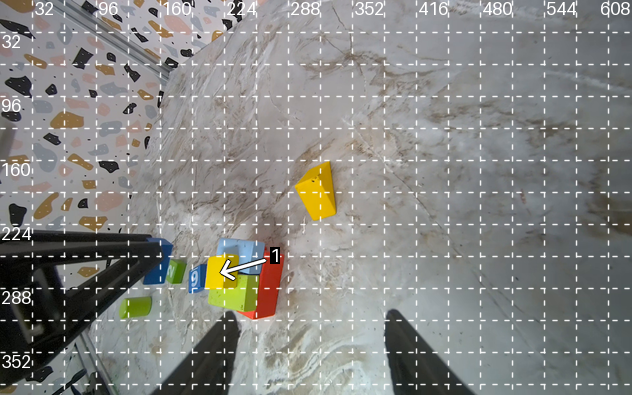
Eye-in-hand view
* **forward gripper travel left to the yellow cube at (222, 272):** 94 millimetres
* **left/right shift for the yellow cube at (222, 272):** 81 millimetres to the left
